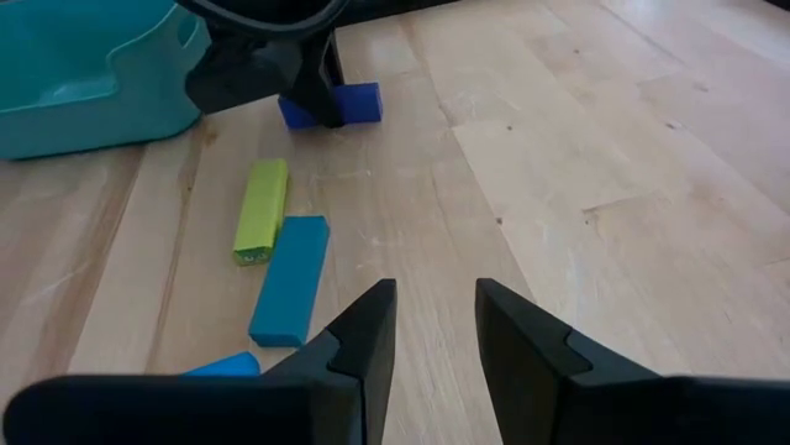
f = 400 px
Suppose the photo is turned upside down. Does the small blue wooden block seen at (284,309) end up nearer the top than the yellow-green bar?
yes
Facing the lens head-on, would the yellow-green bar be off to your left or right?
right
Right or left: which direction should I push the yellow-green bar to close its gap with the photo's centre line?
right
